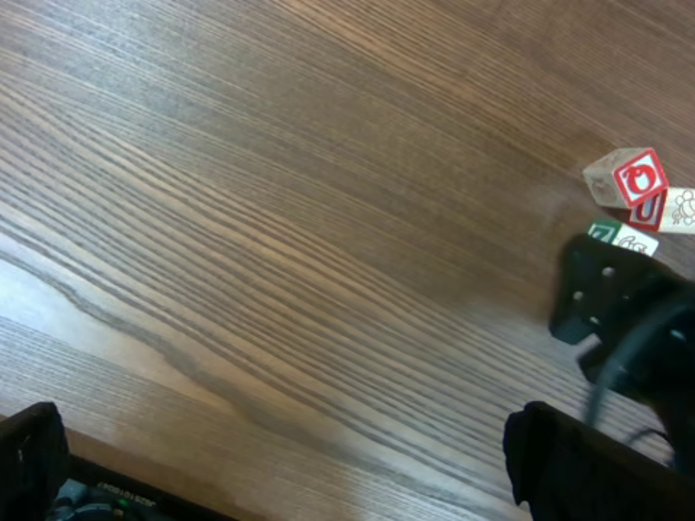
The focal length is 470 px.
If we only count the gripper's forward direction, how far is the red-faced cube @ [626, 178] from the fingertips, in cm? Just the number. 22.4
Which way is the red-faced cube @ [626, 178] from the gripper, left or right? right
